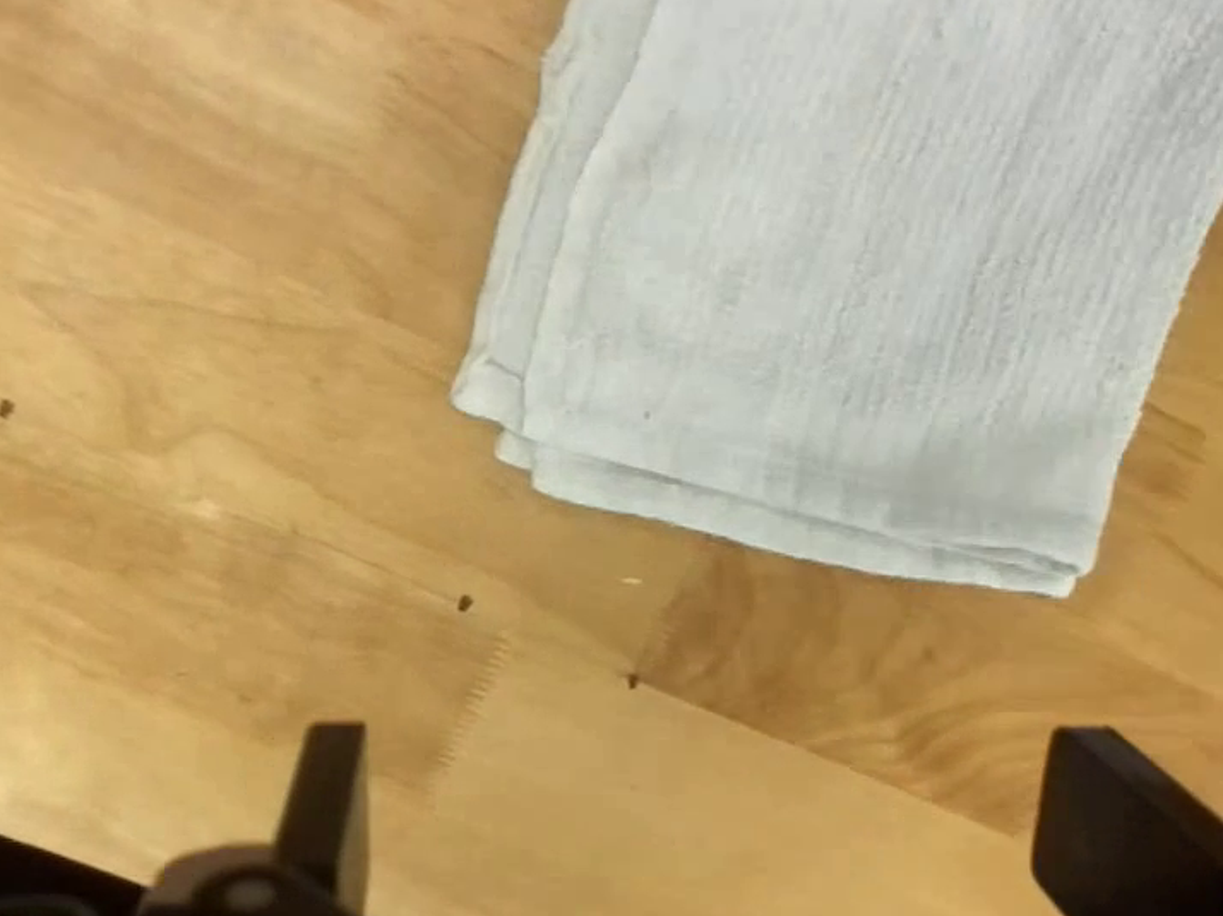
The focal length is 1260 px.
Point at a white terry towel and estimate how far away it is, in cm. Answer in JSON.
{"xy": [872, 175], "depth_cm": 37.3}
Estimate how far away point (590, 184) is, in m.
0.366
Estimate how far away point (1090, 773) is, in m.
0.147
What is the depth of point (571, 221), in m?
0.369
